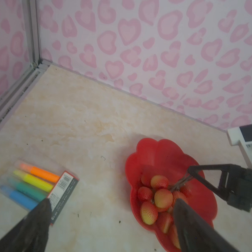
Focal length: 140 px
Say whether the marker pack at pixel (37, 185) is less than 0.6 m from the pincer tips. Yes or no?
Yes.
